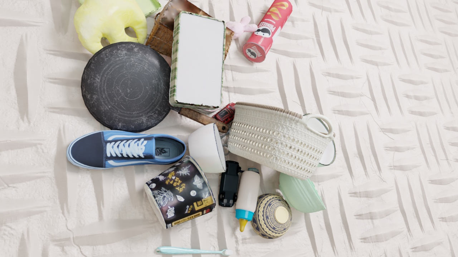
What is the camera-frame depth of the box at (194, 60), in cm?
73.0
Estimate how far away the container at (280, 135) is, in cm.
77.5
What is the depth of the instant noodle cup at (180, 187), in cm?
69.4
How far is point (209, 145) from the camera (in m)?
0.71
